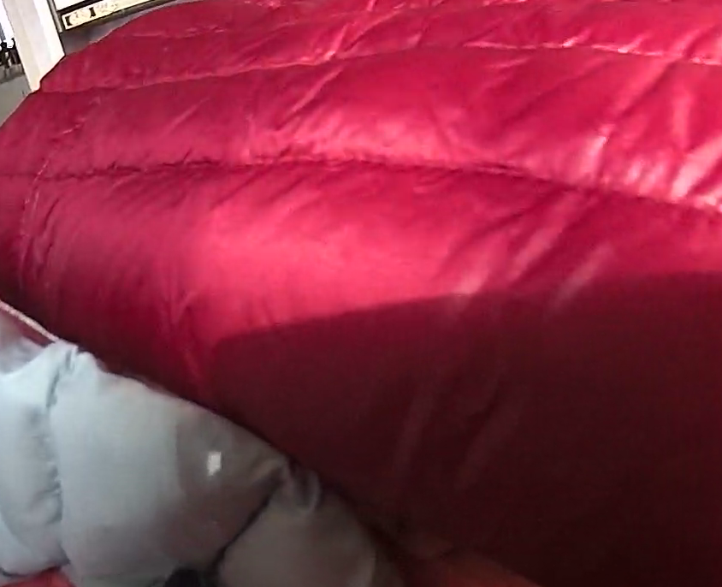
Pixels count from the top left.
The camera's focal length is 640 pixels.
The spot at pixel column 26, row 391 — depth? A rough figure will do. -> About 0.12 metres.
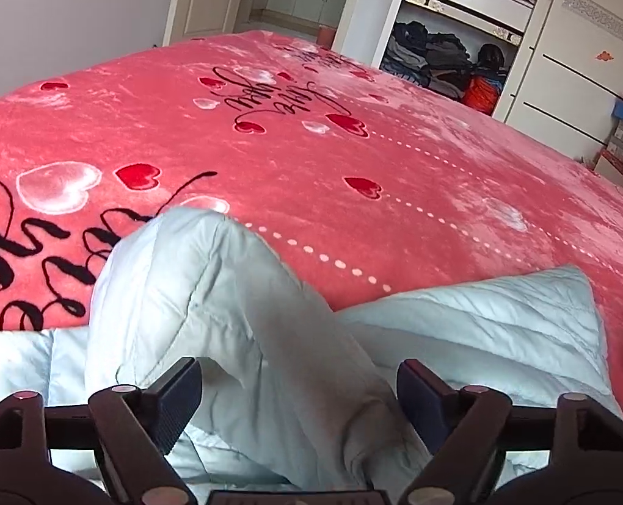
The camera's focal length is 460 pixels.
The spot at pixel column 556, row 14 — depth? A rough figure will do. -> About 1.85 metres.
